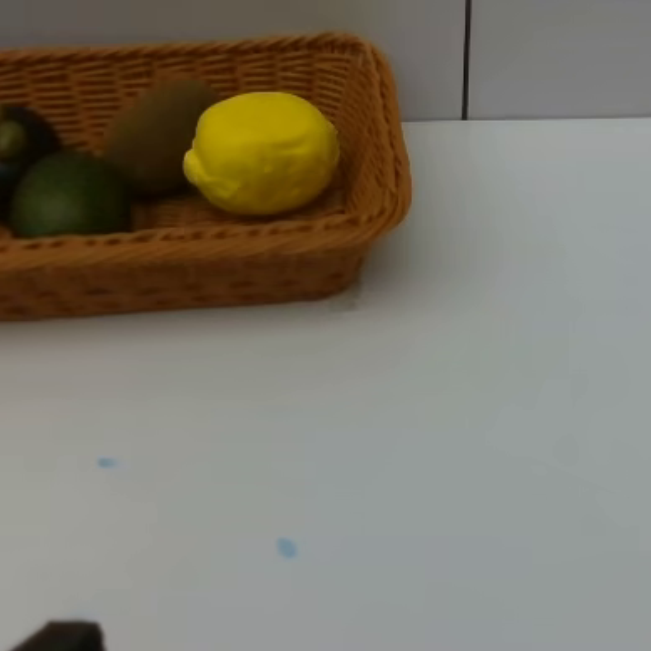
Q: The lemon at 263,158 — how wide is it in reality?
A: 8.3 cm
